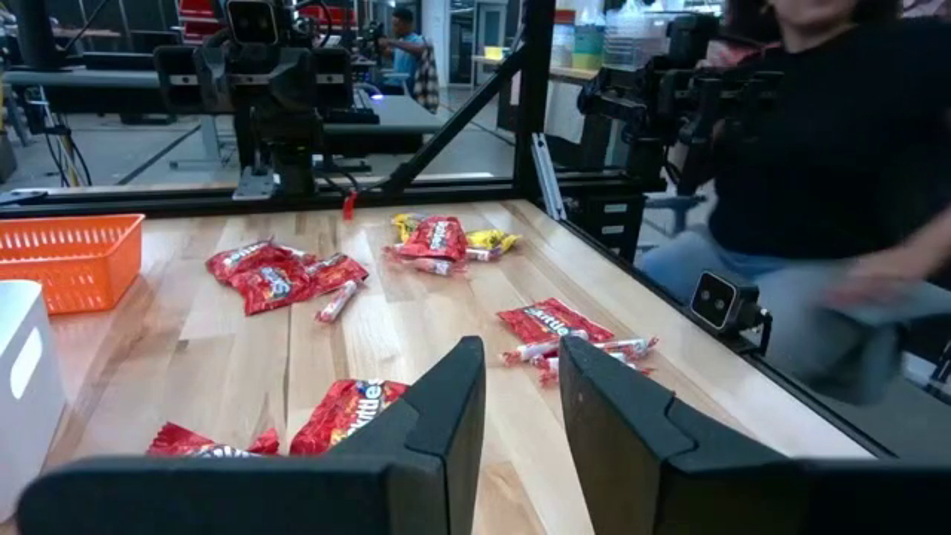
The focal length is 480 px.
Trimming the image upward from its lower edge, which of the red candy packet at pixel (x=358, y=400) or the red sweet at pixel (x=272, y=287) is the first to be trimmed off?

the red candy packet

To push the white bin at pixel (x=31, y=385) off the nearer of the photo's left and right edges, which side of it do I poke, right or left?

right

